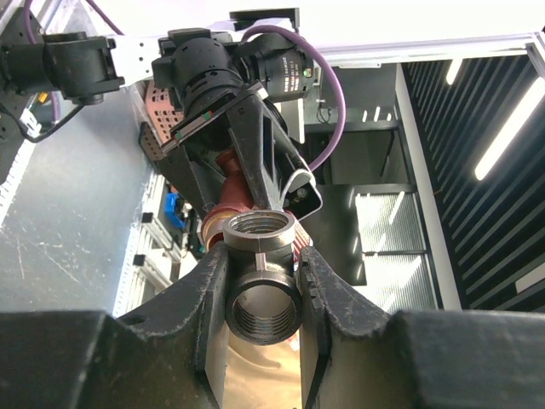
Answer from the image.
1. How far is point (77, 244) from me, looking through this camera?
0.630 meters.
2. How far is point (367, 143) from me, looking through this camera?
4.993 meters.
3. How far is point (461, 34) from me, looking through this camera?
0.793 meters.
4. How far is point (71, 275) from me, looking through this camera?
0.608 meters.
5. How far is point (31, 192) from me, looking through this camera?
0.526 meters.
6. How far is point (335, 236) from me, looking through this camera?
4.236 meters.
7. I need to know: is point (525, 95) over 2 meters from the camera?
Yes.
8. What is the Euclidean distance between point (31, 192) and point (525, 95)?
3.074 meters.
